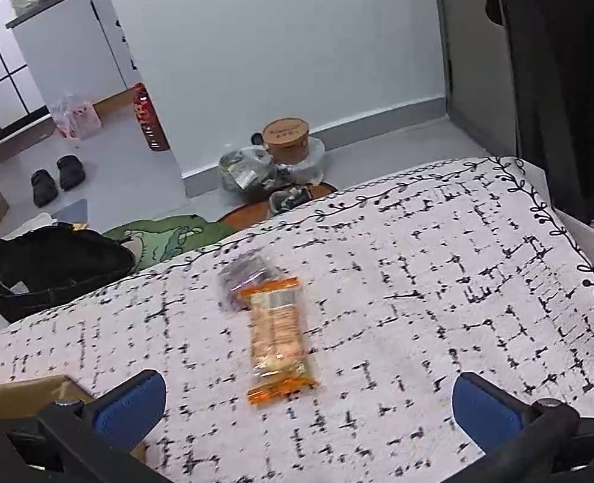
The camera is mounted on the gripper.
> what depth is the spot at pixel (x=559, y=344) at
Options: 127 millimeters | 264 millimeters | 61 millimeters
264 millimeters
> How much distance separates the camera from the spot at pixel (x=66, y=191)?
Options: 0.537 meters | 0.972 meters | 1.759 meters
1.759 meters
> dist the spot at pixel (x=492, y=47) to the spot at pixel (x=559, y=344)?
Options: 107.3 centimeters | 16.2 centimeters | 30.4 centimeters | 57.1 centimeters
107.3 centimeters
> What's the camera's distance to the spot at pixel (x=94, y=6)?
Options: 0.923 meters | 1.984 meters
1.984 meters
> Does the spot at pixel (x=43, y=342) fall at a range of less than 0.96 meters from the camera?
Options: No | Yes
Yes
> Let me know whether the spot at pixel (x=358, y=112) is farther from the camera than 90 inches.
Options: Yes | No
No
